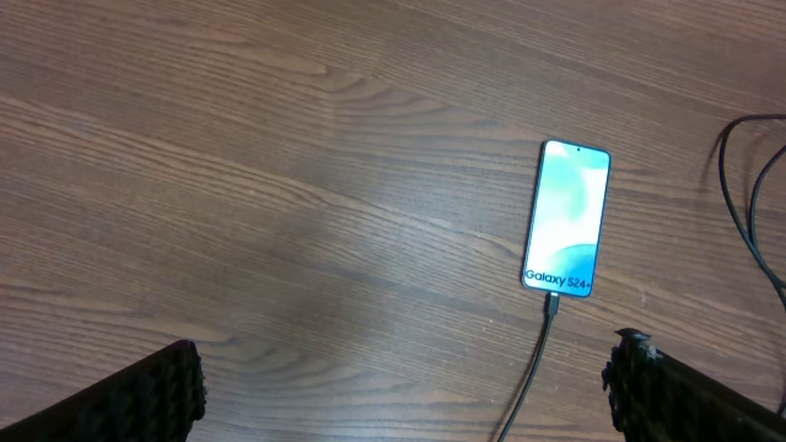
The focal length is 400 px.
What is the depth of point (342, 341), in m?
0.393
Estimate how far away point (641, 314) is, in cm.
42.5
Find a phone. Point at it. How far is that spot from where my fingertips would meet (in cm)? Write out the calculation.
Where the fingertips would meet: at (389, 363), depth ≈ 9.5 cm
Phone: at (566, 221), depth ≈ 41.4 cm
Ahead = object depth - fingertip depth = 41.4 - 9.5 = 31.9 cm
Right of the fingertips ≈ 18.0 cm
Down from the fingertips ≈ -3.4 cm
Total distance = sqrt(ahead^2 + right^2 + down^2) = sqrt(31.9^2 + 18.0^2 + (-3.4)^2) = 36.8 cm
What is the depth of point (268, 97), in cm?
39.9
